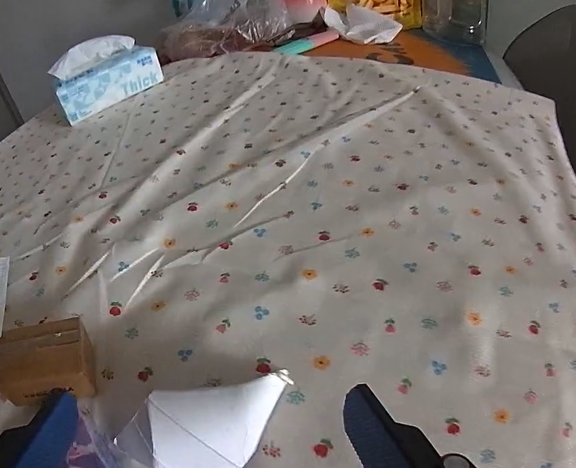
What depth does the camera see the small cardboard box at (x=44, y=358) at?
0.135 metres
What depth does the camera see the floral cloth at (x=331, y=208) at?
0.236 metres
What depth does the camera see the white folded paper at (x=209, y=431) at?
0.122 metres
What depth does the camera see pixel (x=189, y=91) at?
0.419 metres
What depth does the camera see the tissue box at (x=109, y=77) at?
0.403 metres
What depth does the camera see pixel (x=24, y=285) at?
0.206 metres
